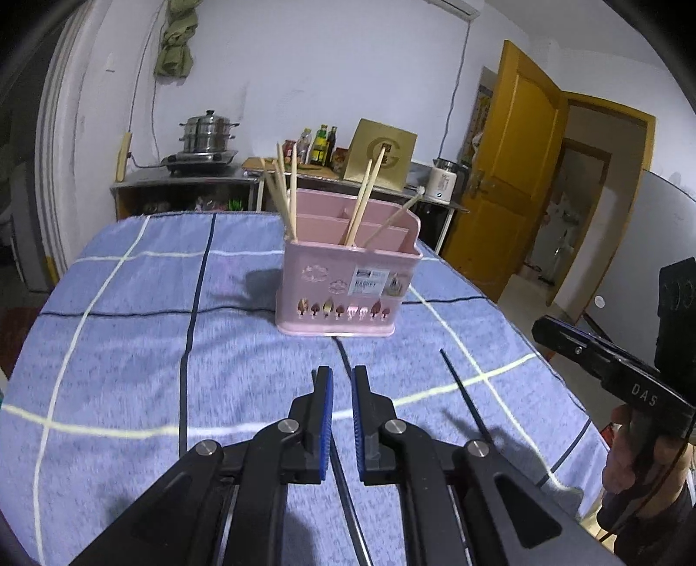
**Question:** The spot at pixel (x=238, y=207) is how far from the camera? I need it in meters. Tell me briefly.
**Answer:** From the viewpoint of this photo, the spot at pixel (x=238, y=207) is 1.095 m away.

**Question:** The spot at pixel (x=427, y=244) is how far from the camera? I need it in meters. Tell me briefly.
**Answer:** From the viewpoint of this photo, the spot at pixel (x=427, y=244) is 1.597 m away.

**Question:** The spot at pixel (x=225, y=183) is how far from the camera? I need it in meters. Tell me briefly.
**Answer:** From the viewpoint of this photo, the spot at pixel (x=225, y=183) is 1.046 m away.

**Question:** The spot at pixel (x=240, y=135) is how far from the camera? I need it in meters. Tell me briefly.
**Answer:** From the viewpoint of this photo, the spot at pixel (x=240, y=135) is 1.233 m away.

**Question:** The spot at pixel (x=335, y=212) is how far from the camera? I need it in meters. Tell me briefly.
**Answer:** From the viewpoint of this photo, the spot at pixel (x=335, y=212) is 0.318 m away.

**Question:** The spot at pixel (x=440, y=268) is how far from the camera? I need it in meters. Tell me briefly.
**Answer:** From the viewpoint of this photo, the spot at pixel (x=440, y=268) is 0.545 m away.

